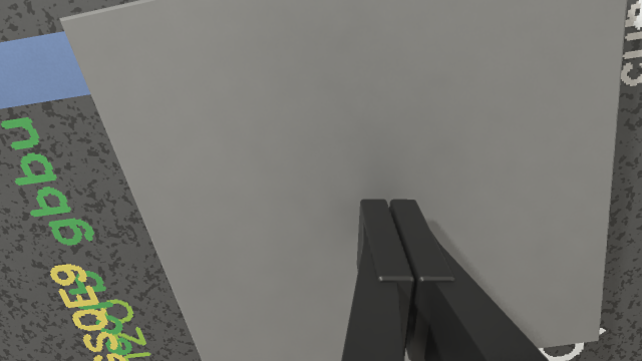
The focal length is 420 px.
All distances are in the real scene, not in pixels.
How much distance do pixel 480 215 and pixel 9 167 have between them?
0.534 feet

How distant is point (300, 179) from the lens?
0.387ft

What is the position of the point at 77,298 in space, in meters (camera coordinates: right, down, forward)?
(-0.102, 0.049, 0.175)

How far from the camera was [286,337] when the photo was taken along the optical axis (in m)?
0.14

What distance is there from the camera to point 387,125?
11.1 cm

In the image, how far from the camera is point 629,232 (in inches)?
6.19

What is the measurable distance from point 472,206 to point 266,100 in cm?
6.5

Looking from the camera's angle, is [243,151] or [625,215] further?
[625,215]

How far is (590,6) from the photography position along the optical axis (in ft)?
0.32

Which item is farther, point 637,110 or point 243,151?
point 637,110

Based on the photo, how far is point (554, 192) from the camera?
0.387ft

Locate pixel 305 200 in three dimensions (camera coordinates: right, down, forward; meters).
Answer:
(-0.004, 0.006, 0.121)

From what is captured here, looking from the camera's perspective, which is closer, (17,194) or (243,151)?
(243,151)

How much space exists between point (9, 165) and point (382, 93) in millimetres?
137

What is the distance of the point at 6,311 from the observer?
0.18 m

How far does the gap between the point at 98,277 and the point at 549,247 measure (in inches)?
6.54

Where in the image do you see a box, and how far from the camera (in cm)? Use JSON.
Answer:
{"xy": [347, 121], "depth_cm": 11.1}

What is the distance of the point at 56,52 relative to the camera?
0.14 meters
